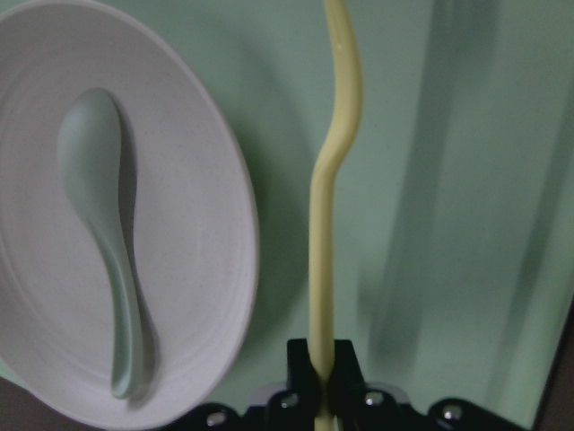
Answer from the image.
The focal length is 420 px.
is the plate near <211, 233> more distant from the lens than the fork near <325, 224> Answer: yes
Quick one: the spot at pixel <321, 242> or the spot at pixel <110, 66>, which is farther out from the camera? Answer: the spot at pixel <110, 66>
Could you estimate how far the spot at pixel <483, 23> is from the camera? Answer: approx. 5.5 inches
